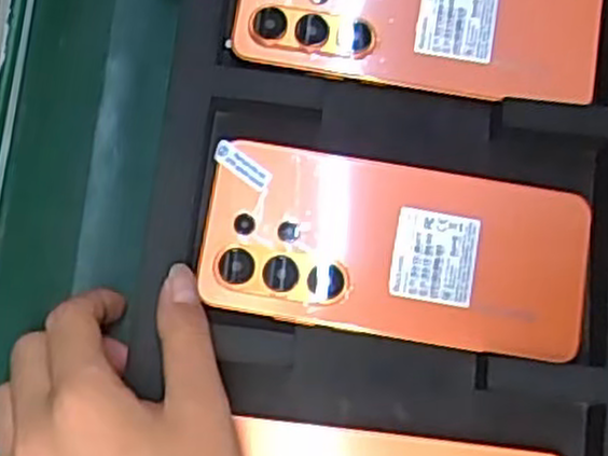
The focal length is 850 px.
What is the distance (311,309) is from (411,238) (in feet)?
0.18

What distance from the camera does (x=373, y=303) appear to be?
375 mm

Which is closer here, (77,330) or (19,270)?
(77,330)

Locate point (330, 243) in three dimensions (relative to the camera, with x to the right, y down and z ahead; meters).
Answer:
(0.012, 0.007, 0.381)

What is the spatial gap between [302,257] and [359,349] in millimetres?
48

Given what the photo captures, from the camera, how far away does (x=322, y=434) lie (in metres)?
0.36

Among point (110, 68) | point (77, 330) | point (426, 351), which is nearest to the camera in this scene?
point (77, 330)

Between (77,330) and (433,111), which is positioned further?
(433,111)

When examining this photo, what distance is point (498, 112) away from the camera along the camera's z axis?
1.297 ft

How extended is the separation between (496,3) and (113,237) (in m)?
0.21

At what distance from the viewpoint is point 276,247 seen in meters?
0.38

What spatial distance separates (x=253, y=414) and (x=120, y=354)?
0.07 metres

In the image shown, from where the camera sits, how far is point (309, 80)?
391 mm

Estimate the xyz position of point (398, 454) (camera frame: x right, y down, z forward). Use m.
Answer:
(0.040, 0.095, 0.359)

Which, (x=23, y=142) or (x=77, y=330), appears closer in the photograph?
(x=77, y=330)

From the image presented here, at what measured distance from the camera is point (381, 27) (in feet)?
1.31

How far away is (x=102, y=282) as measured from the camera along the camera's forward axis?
39.2 centimetres

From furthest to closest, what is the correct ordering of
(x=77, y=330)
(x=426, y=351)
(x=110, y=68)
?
(x=110, y=68), (x=426, y=351), (x=77, y=330)

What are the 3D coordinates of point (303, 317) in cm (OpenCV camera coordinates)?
(0.0, 3.9, 37.4)

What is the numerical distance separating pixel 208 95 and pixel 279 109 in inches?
1.31

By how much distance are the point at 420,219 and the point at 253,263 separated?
0.255 ft

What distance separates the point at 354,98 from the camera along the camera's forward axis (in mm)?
395

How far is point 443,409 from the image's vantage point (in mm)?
372
